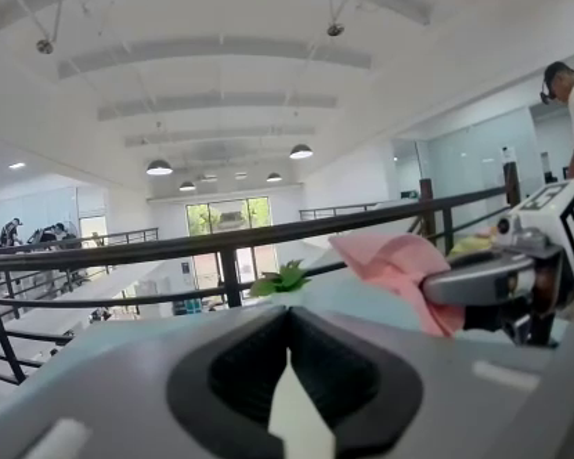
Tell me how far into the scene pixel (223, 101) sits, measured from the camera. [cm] 409 cm
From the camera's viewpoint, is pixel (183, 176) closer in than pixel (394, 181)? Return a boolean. false
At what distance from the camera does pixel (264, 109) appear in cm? 471 cm
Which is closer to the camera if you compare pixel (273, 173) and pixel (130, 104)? pixel (130, 104)
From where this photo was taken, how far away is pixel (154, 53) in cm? 228 cm
